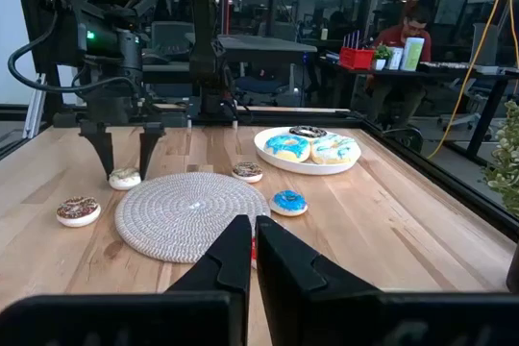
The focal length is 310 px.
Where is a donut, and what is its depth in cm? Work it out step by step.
Position in the image: (78, 211)
Opposite edges: (56, 212), (100, 212)
Size in pixels = 100 - 56 = 44 px
True size ≈ 5.1 cm
Distance from the camera = focal length × true size / size in pixels = 310 × 5.1 / 44 = 35.9 cm
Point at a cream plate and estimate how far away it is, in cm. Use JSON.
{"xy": [307, 167], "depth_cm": 50.9}
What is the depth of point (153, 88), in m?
1.179
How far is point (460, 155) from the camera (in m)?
2.909
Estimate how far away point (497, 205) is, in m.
0.415
